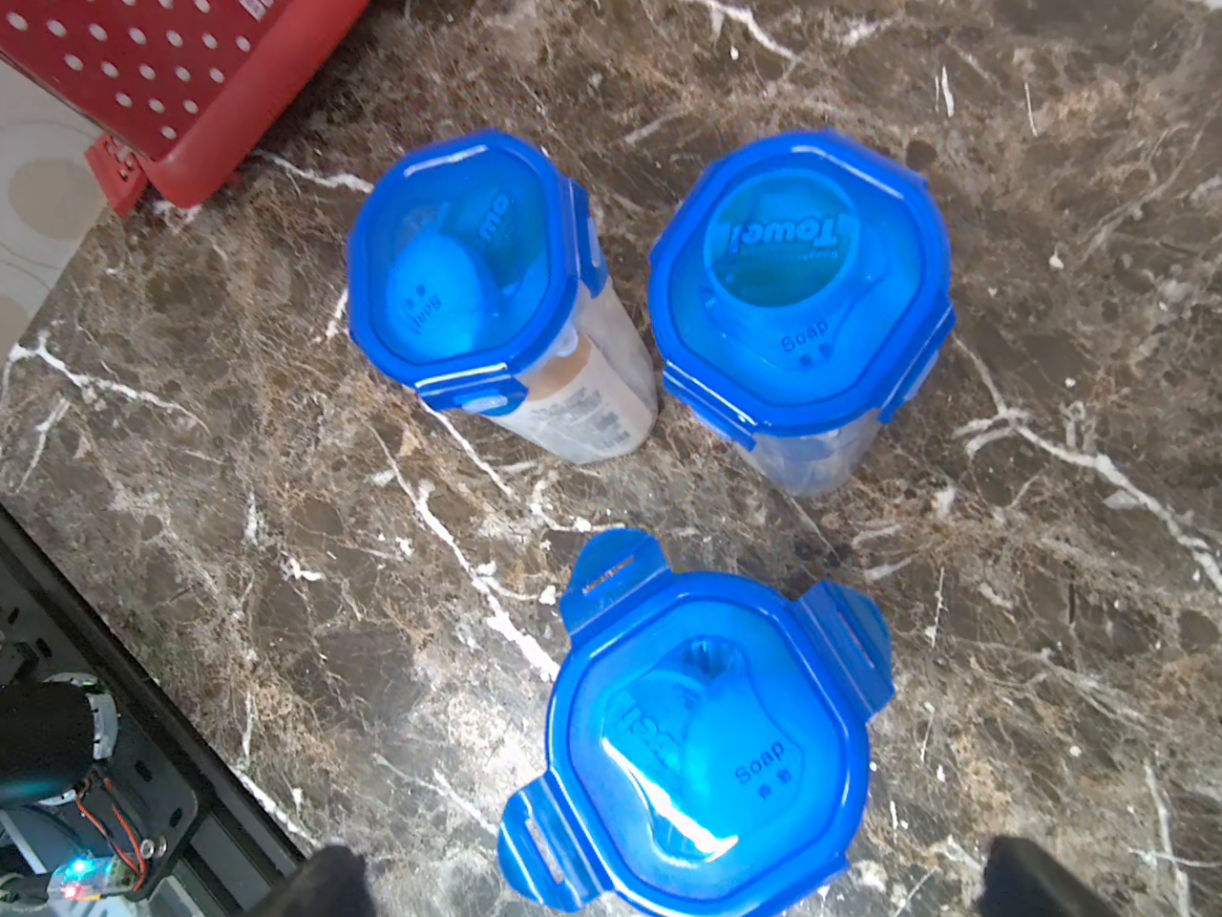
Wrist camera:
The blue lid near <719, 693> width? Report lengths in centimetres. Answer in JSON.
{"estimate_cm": 8.6}
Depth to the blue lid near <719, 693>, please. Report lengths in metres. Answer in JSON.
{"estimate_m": 0.174}
